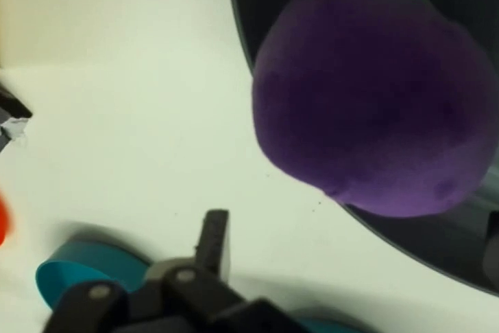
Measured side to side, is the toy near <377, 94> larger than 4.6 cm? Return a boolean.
true
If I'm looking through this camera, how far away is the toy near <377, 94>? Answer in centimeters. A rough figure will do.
I'd estimate 13 cm.
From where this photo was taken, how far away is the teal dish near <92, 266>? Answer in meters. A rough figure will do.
About 0.33 m from the camera.
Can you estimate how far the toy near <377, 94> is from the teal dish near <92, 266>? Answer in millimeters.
Around 257 mm, point to point.
